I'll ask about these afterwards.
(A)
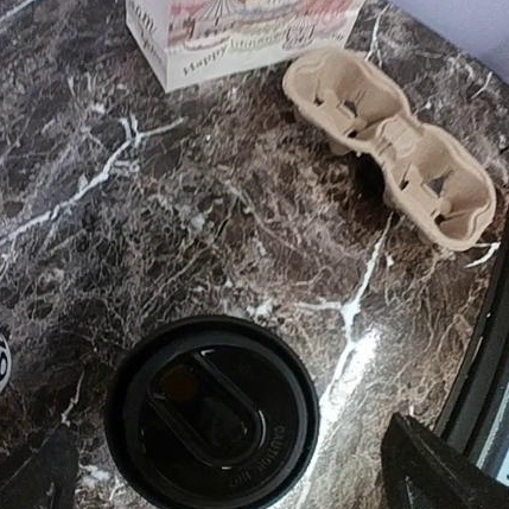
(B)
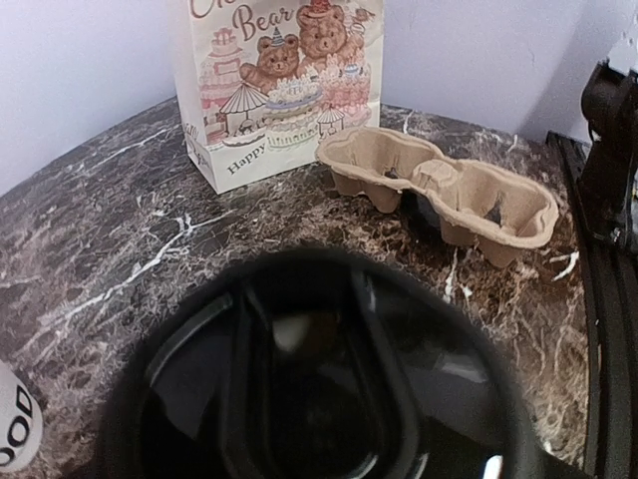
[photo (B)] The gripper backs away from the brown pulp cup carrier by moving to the left.
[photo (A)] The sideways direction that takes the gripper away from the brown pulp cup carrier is left.
